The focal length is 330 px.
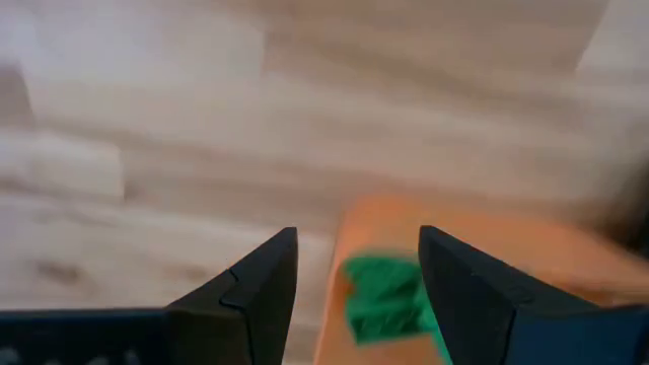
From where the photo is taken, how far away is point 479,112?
19.0 centimetres

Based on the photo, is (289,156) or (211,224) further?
(211,224)

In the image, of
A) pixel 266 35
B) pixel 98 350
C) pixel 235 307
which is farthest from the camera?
pixel 266 35

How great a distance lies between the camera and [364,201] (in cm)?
21.5

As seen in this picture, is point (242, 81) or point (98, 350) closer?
point (98, 350)

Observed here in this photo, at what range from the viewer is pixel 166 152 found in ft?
0.671

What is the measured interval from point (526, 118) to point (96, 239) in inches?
11.63

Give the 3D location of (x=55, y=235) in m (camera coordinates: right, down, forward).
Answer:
(-0.197, 0.037, 0.232)

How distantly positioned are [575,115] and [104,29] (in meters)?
0.268

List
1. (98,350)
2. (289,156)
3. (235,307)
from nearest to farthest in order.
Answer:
(98,350) < (235,307) < (289,156)

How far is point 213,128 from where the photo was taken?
0.648ft

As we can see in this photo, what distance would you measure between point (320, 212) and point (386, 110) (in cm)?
7.9

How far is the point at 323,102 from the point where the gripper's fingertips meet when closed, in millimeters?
105

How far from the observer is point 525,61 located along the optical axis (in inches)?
7.03

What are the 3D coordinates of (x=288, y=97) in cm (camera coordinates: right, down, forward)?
(-2.4, -4.9, 18.9)

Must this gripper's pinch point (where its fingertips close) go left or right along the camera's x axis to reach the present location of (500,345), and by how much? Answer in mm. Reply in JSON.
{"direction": "right", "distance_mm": 22}

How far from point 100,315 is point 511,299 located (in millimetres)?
64

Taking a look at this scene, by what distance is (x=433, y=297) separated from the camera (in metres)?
0.093

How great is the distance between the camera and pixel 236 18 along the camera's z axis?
17.3cm

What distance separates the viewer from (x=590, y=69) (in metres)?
0.180

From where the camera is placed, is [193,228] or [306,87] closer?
[306,87]

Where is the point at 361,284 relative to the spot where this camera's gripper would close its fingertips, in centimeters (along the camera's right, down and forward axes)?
(1.0, 4.7, 10.7)

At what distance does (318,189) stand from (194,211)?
0.086 m

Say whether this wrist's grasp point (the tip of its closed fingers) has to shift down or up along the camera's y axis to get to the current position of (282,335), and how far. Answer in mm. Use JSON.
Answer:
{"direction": "down", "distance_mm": 21}

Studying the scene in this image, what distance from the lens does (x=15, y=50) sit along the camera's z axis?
18.1cm

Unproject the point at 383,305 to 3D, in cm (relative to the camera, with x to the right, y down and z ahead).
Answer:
(3.6, 8.2, 22.2)

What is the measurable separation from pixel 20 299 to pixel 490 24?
38.3 centimetres
